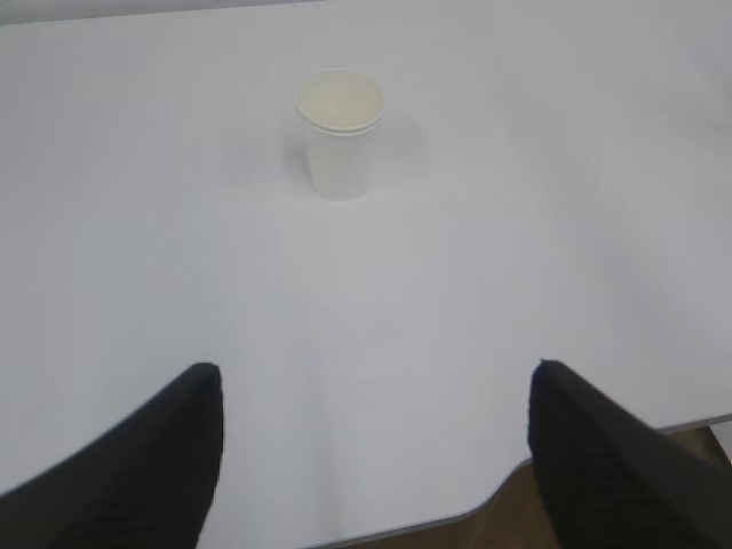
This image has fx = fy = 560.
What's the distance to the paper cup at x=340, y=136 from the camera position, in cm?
41.7 cm
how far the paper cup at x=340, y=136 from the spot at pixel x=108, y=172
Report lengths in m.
0.218 m
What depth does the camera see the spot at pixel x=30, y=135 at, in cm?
51.6 cm
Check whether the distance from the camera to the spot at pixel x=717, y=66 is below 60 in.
yep
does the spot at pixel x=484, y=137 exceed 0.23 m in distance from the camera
yep
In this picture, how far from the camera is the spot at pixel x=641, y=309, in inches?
16.5 in
